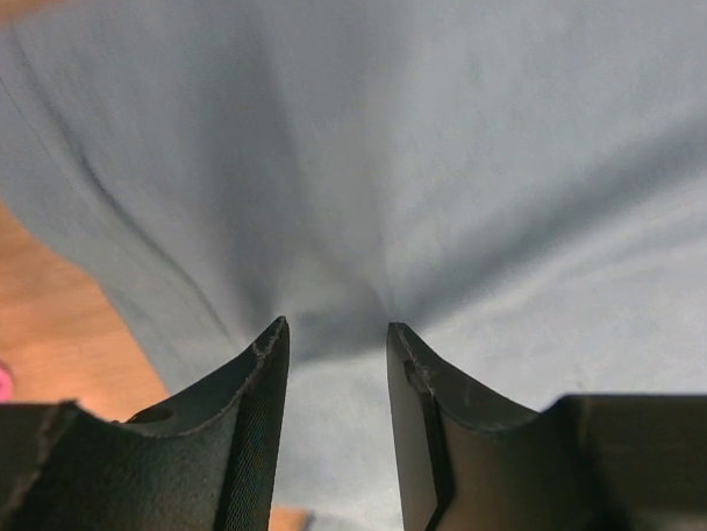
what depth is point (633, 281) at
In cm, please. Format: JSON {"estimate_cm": 16.6}
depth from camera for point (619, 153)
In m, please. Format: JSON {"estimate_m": 0.136}
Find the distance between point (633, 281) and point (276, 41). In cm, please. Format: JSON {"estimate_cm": 14.6}
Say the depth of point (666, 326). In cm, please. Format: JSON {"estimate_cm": 18.2}
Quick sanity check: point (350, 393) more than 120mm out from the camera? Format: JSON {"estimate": true}
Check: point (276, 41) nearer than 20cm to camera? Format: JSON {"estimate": true}
